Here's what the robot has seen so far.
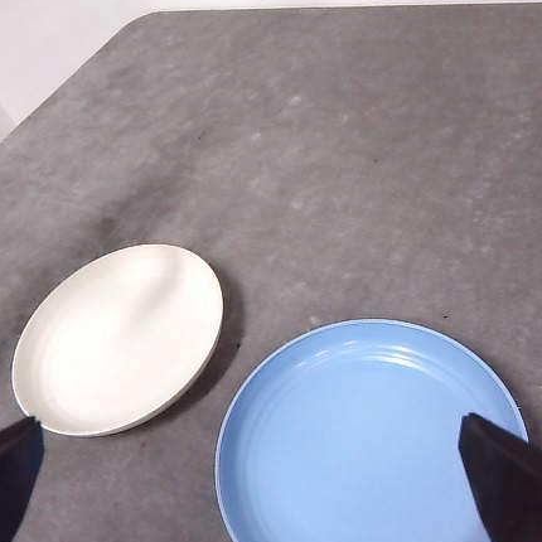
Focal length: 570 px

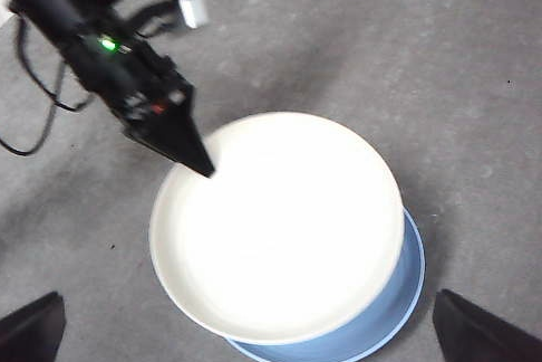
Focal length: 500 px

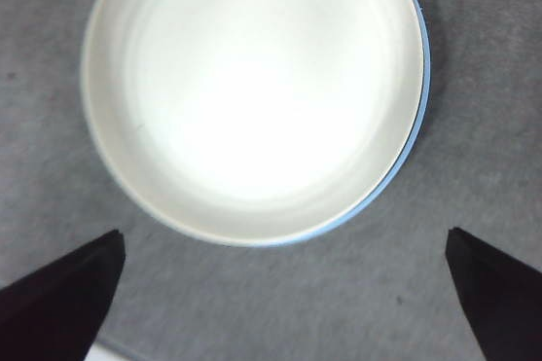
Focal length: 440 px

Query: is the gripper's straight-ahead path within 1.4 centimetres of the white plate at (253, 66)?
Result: no
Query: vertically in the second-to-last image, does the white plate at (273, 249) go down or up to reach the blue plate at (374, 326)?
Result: down
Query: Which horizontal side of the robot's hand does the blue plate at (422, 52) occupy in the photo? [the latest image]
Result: right
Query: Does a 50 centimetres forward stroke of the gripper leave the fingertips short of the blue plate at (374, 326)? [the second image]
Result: no
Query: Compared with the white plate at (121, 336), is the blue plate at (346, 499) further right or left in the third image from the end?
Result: right
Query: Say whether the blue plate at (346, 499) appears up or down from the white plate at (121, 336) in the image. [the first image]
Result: down
